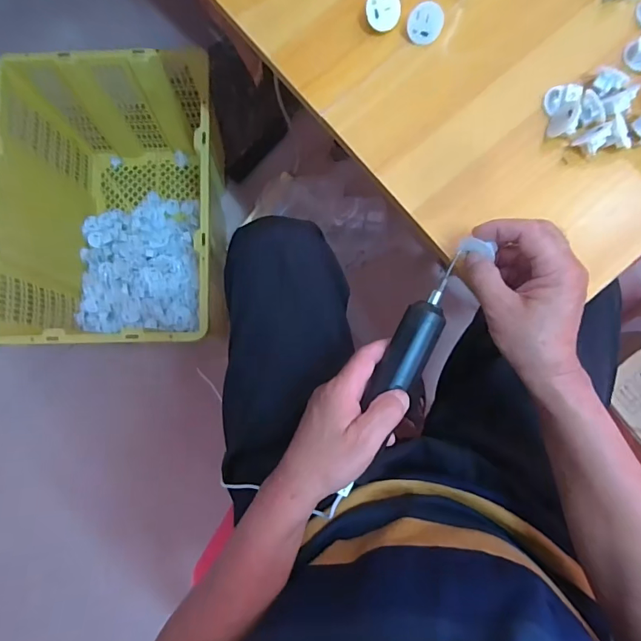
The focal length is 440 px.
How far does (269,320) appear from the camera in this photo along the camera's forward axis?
427mm

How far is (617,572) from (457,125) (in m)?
0.412

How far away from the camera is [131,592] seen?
920mm

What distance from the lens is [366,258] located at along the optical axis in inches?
33.80

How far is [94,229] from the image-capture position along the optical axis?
915mm

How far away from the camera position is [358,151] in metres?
0.435

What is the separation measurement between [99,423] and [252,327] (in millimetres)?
726

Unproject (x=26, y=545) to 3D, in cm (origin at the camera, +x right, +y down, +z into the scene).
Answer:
(-64.7, 49.8, 91.9)

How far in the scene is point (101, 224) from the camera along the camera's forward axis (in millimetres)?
922

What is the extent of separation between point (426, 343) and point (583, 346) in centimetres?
22.1

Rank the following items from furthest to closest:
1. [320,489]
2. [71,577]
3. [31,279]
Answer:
[71,577] > [31,279] > [320,489]

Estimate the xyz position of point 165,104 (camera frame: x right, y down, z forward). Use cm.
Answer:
(-28.8, -39.5, 84.0)

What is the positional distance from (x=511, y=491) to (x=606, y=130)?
349mm

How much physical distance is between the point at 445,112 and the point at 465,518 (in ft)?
1.322

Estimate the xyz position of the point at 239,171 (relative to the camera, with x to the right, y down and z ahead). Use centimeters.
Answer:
(-17.4, -31.3, 95.9)

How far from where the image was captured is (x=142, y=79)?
30.72 inches

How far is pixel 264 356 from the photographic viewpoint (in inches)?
16.91

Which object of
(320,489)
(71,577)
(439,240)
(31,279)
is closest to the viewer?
(320,489)

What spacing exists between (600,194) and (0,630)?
1.266 m

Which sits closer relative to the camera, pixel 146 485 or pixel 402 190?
pixel 402 190

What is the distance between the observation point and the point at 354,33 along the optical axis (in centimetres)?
45.4

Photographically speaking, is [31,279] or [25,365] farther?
[25,365]

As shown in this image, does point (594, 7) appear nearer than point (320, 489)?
No
